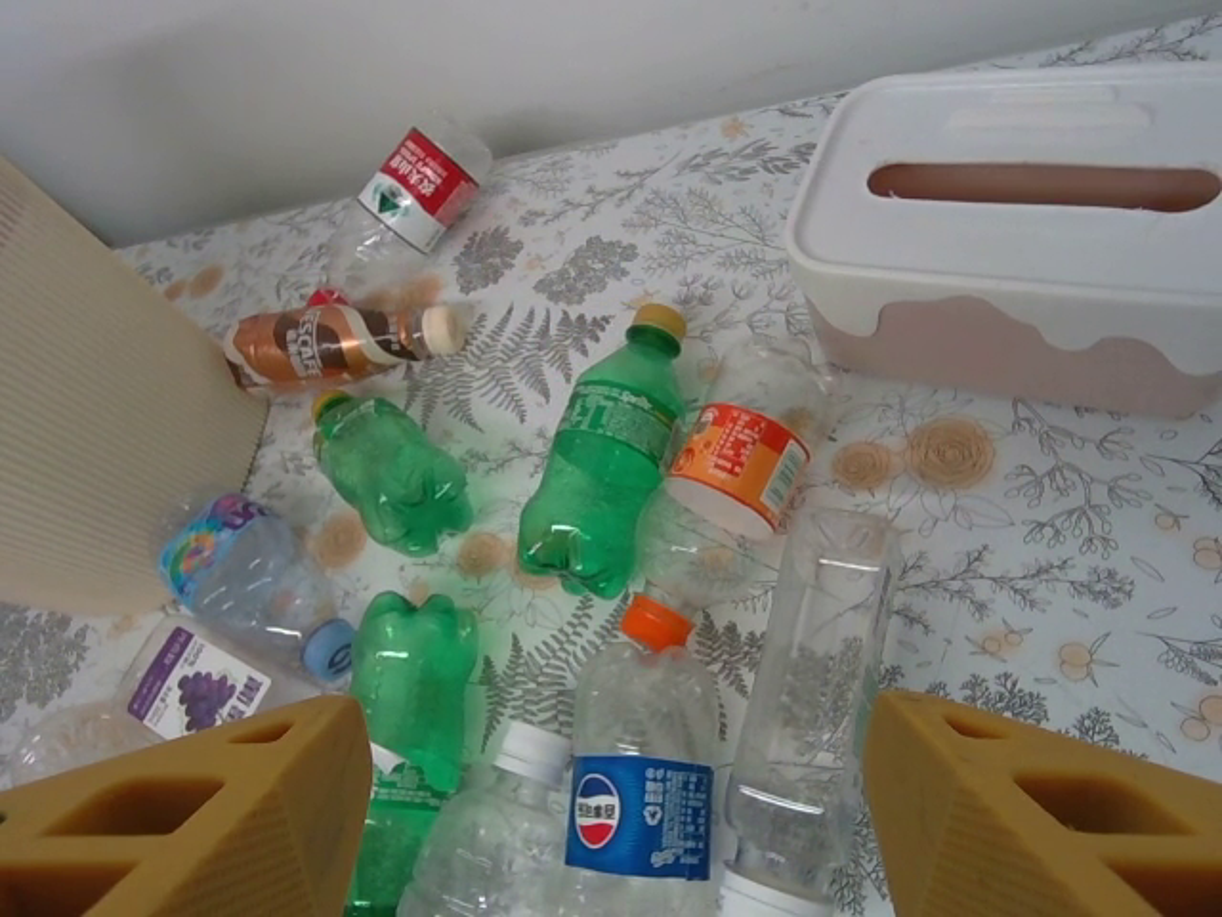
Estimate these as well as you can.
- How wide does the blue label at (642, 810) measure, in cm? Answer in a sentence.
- The real width of the blue label at (642, 810) is roughly 5.4 cm.
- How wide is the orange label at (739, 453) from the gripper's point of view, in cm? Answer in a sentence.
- The breadth of the orange label at (739, 453) is about 5.2 cm.
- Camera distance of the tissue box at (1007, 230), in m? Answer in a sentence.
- The range from the camera to the tissue box at (1007, 230) is 0.307 m.
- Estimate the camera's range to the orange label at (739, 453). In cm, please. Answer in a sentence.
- Looking through the camera, the orange label at (739, 453) is about 33.6 cm away.
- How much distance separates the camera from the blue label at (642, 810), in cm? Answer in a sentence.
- From where the picture was taken, the blue label at (642, 810) is about 28.3 cm away.
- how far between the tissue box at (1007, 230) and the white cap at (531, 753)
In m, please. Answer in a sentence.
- A string stretched from the tissue box at (1007, 230) to the white cap at (531, 753) would measure 0.296 m.
